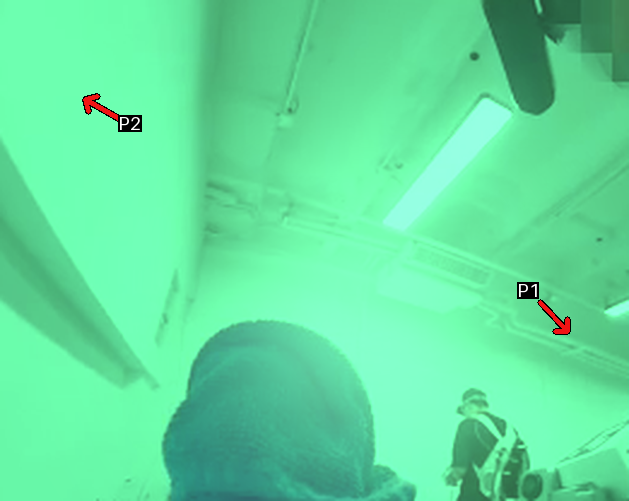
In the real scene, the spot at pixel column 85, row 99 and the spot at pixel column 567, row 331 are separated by 4.9 m, point to point.
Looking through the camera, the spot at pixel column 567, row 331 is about 3.9 m away.
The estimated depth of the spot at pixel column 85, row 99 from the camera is 0.8 m.
